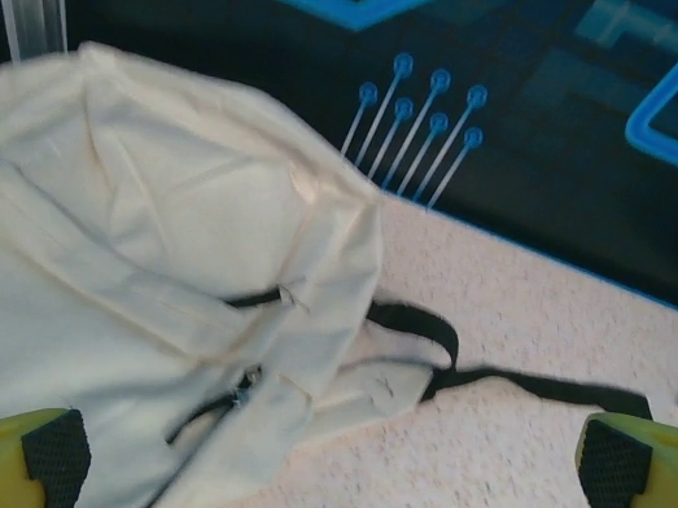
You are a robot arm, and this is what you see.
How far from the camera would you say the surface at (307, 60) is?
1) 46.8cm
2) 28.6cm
1) 46.8cm
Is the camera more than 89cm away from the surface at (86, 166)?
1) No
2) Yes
1) No
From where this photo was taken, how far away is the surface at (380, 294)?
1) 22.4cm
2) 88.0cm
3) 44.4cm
3) 44.4cm
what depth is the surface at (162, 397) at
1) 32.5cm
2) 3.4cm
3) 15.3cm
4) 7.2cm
1) 32.5cm
